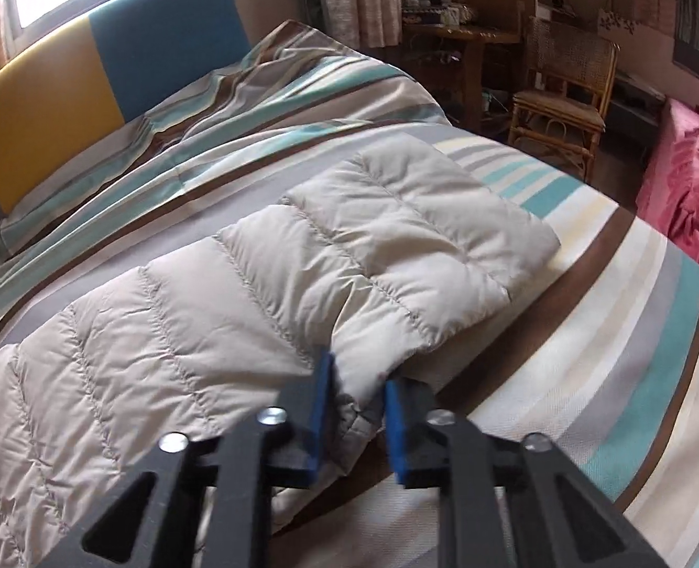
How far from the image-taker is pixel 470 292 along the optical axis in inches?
4.82

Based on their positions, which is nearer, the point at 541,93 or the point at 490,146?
the point at 490,146

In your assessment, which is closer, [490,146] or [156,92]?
[490,146]

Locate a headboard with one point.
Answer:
(89, 68)

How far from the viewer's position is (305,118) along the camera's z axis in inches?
17.00

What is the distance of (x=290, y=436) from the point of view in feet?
0.237

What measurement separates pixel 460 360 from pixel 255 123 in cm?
45.1

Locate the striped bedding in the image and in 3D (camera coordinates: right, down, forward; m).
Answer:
[614, 294], at (0.153, 0.007, 0.140)

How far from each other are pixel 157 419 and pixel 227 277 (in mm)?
73

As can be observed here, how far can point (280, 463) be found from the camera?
0.064 metres

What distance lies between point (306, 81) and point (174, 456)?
0.605m

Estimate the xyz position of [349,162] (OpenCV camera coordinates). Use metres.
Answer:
(0.000, -0.079, 0.200)

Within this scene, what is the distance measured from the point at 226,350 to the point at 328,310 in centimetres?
4.4

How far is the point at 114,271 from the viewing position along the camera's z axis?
181 millimetres

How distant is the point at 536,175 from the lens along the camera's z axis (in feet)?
0.717

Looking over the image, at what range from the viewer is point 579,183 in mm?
211

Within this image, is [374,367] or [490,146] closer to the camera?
[374,367]

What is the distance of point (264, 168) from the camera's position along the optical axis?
0.241 m

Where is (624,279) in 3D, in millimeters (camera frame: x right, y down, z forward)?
(169, -2, 145)

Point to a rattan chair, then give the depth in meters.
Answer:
[561, 100], 0.930 meters
